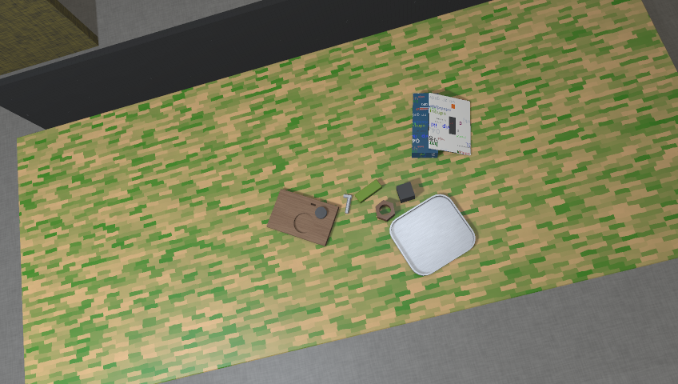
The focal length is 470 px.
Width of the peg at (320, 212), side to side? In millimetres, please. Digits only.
26
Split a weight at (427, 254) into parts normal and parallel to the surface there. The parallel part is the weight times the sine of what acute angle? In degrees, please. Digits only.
0
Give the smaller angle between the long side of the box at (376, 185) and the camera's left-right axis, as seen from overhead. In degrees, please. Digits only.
35
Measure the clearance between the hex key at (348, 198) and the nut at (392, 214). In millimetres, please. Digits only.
56
